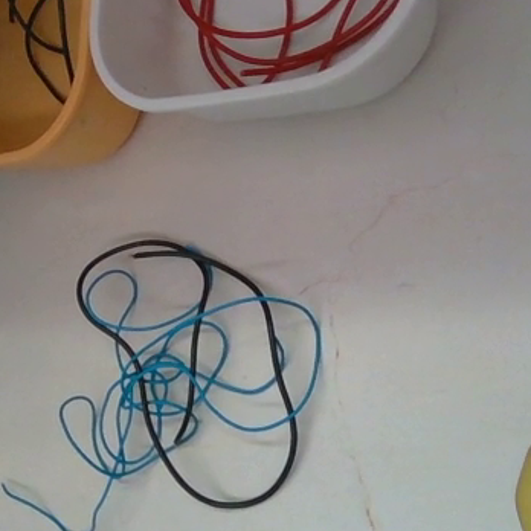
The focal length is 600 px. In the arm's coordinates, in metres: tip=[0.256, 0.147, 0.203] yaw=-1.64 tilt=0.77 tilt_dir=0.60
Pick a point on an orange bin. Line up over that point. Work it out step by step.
Orange bin: pixel (5, 121)
Going straight down, the gripper lands at: (451, 381)
Gap right in the image: about -0.287 m
Gap up in the image: about 0.163 m
Image right, in the arm's axes = (cos(yaw), sin(yaw)) = (cos(-1.64), sin(-1.64)) = (-0.069, -0.998)
Image up, in the arm's axes = (-sin(yaw), cos(yaw)) = (0.998, -0.069)
Move = gap right * image right + gap up * image up = -0.287 * (-0.069, -0.998) + 0.163 * (0.998, -0.069) = (0.182, 0.275) m
Target = tip + move = (0.256, 0.147) + (0.182, 0.275) = (0.438, 0.422) m
Distance to move = sqrt(0.182^2 + 0.275^2) = 0.330 m
Already lined up (within 0.02 m)? 0.330 >= 0.02, so no
